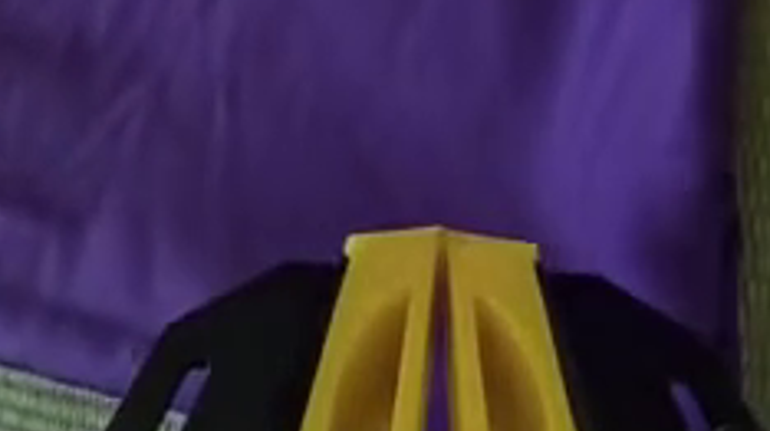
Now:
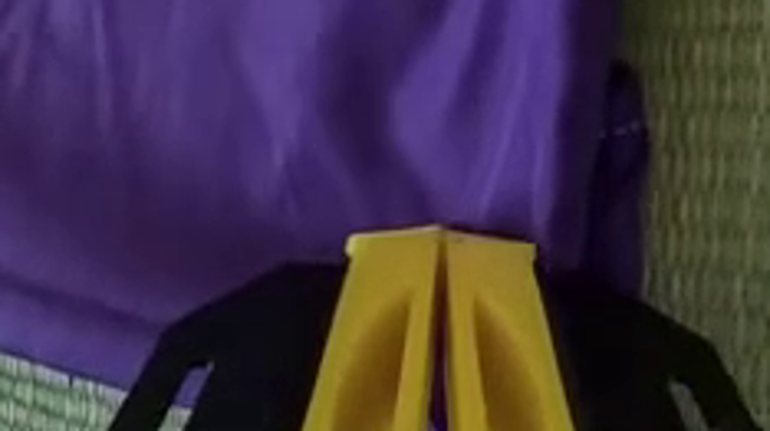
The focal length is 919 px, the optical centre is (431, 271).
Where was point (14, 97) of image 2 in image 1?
[136, 169]
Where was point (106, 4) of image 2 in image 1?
[234, 94]
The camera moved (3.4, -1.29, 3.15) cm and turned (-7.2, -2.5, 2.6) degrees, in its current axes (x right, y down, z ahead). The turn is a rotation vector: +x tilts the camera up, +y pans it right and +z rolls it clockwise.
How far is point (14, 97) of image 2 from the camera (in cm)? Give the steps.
In image 1: (136, 169)
Lens distortion: too large to triangulate
Estimated depth ≈ 23.2 cm
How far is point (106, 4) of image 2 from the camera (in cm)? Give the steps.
In image 1: (234, 94)
Lens distortion: too large to triangulate
Estimated depth ≈ 22.1 cm
